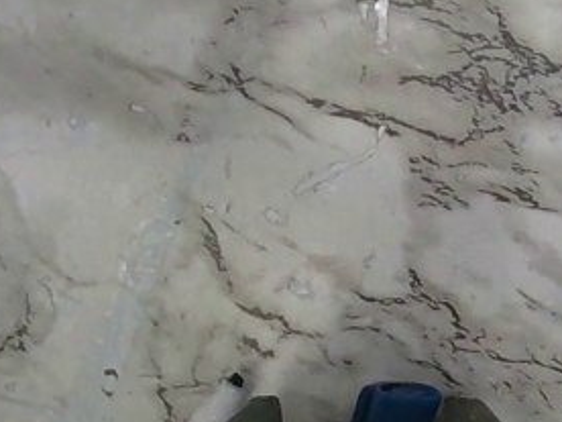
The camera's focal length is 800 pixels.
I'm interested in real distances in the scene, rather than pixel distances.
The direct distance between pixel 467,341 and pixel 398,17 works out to 5.8 cm.
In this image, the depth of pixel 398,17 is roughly 14.0 cm.
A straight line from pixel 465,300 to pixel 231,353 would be 4.6 cm long.
